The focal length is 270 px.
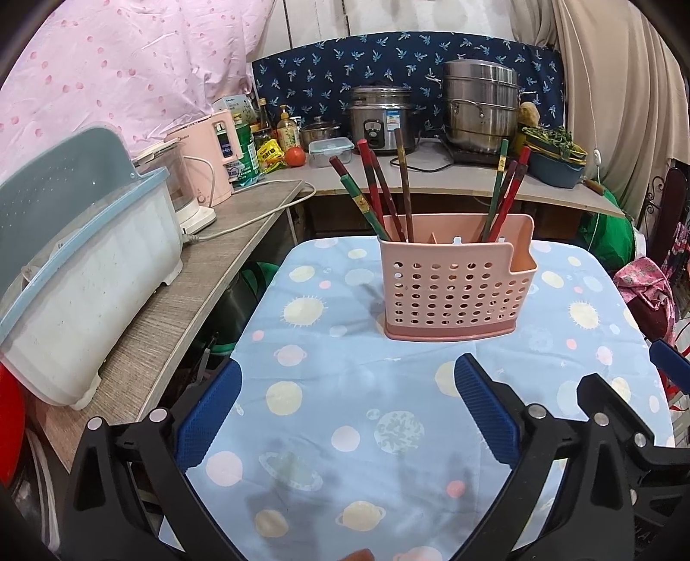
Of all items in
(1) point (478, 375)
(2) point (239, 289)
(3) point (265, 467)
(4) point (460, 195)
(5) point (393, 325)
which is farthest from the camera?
(4) point (460, 195)

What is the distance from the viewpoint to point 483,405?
8.1 cm

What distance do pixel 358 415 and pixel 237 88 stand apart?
4.245 feet

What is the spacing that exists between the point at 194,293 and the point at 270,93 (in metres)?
1.127

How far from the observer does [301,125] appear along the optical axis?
1.100 meters

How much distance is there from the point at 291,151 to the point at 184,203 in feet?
1.571

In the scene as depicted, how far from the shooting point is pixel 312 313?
392mm

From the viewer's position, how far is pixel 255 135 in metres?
0.889

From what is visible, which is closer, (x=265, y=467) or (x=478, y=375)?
(x=478, y=375)

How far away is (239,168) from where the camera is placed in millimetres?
737

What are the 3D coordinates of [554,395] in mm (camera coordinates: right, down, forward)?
(249, 138, 222)

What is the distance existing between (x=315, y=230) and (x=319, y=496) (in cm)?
80.2

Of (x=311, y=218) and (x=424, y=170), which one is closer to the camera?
(x=424, y=170)

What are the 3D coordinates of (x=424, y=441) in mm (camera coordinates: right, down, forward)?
(80, 166, 227)

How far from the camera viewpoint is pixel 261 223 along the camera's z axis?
50.2 centimetres

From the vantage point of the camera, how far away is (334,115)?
3.491ft

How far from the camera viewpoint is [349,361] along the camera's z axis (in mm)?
319

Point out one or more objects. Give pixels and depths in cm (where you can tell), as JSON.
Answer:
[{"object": "blue planet-print cloth", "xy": [345, 431], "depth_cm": 24.9}, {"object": "wooden counter", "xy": [181, 319], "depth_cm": 31.7}, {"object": "pink perforated utensil holder", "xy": [457, 285], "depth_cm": 26.3}, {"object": "pink kettle", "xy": [211, 159]}, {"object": "blue lid", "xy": [92, 129]}]
